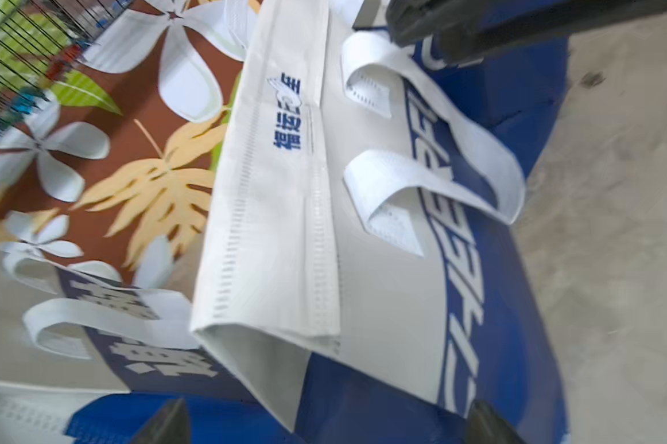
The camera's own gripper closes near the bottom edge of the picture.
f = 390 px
(1) how far is the bag located at (364, 305) in front of gripper along the direction its pointing
Answer in mm.
Solution: approx. 26 mm
(2) which way to nudge the arm for the bag located at (364, 305), left or right
Solution: right
(3) Vertically, in the tool's frame, how far is it from the tool tip's line to the bag located at (364, 305) in mm?
Solution: up by 13 mm
